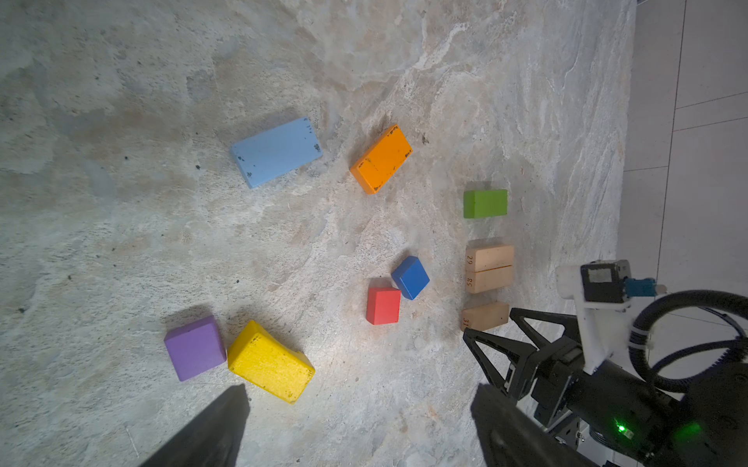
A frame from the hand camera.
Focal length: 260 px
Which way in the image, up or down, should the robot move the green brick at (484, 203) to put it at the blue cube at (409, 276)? down
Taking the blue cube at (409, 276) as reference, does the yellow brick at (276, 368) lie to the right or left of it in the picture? left
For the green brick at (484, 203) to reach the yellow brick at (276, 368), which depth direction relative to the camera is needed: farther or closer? closer
